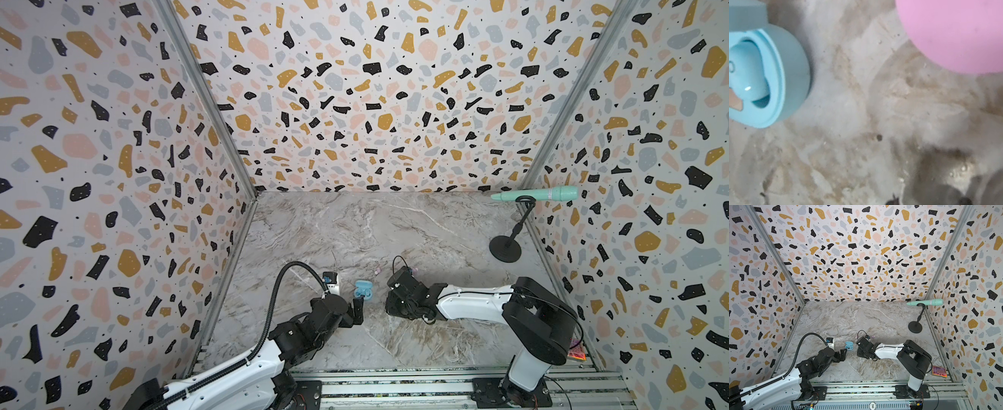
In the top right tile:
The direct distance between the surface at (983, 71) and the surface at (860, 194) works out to 8 centimetres.
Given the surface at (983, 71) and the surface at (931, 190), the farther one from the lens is the surface at (931, 190).
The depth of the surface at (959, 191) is 10 centimetres.
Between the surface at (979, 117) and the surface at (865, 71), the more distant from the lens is the surface at (865, 71).
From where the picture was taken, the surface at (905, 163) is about 11 centimetres away.
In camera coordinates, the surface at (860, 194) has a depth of 13 centimetres.
